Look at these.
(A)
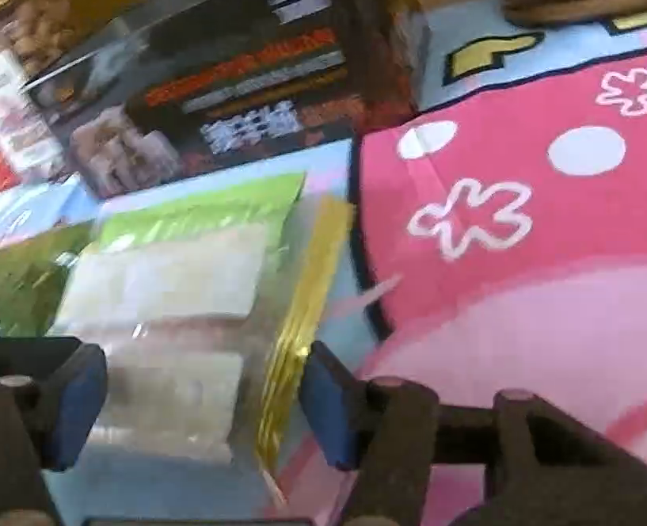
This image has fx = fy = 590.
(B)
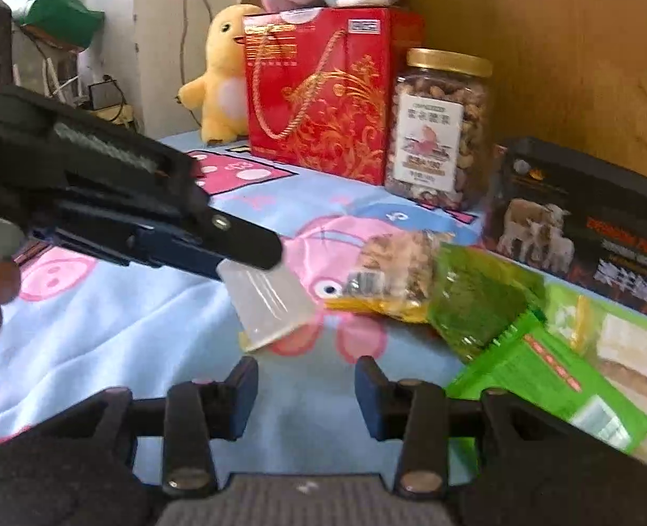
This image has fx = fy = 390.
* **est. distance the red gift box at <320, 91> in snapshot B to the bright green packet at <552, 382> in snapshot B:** 0.379 m
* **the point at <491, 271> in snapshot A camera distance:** 0.168 m
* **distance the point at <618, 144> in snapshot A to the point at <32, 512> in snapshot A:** 0.194 m
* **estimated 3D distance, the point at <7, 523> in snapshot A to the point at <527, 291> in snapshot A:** 0.138 m
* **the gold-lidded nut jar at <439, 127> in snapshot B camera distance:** 0.339 m
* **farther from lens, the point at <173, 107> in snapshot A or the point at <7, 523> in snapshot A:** the point at <173, 107> in snapshot A
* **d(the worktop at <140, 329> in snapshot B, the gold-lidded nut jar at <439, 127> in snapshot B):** 0.298 m
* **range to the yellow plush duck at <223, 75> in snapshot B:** 0.498 m
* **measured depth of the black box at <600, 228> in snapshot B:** 0.228 m
